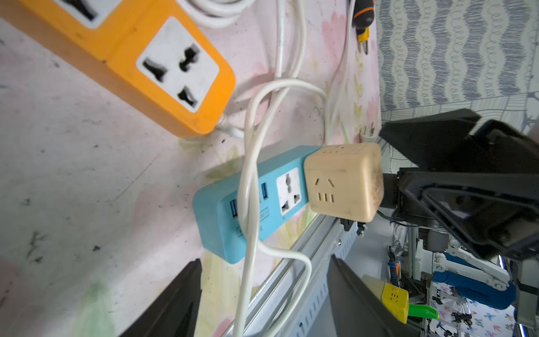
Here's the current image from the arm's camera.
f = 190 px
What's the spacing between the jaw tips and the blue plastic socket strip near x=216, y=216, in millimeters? Around 46 millimeters to the blue plastic socket strip near x=216, y=216.
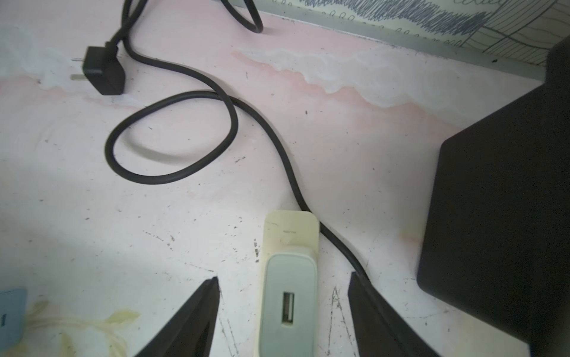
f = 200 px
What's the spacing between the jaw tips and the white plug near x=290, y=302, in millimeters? Around 7 millimeters to the white plug near x=290, y=302.
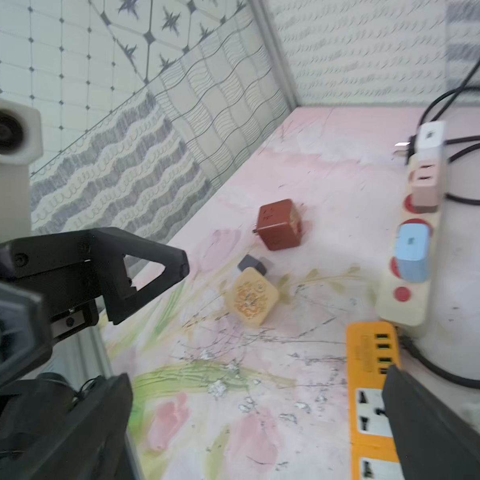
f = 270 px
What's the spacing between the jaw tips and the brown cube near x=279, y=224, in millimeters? Around 325 millimeters to the brown cube near x=279, y=224.
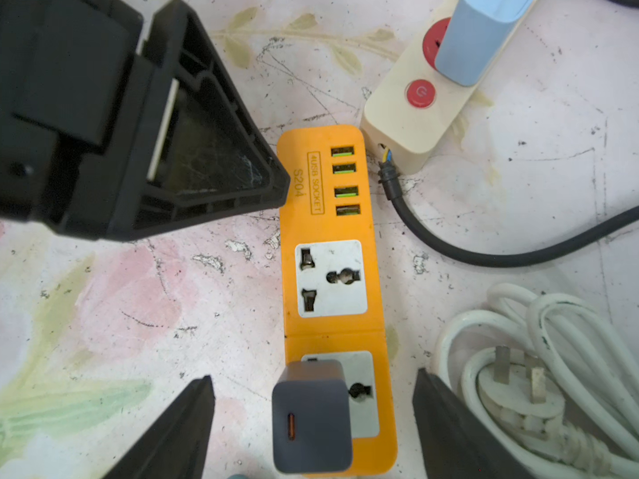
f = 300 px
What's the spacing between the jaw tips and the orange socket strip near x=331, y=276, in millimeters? Around 61 millimeters to the orange socket strip near x=331, y=276.
